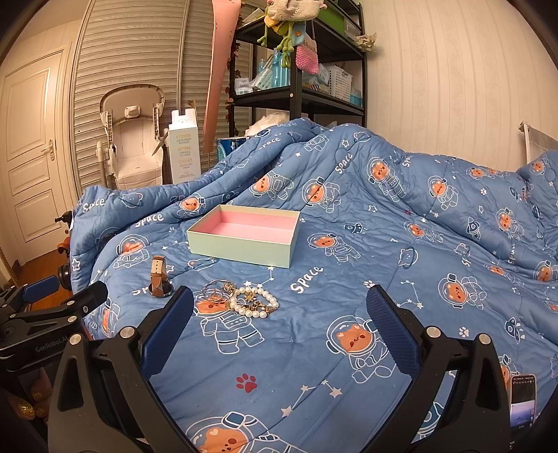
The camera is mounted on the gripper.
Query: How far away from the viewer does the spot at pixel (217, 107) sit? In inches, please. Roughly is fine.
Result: Roughly 37 in.
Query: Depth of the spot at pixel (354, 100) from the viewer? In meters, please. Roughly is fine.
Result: Roughly 1.18 m.
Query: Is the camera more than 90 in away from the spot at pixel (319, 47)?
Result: No.
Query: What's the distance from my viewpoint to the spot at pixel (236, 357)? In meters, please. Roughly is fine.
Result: Roughly 0.20 m.
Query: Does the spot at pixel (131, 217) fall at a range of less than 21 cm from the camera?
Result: No.
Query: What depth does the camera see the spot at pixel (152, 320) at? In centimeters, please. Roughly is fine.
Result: Roughly 7 cm.
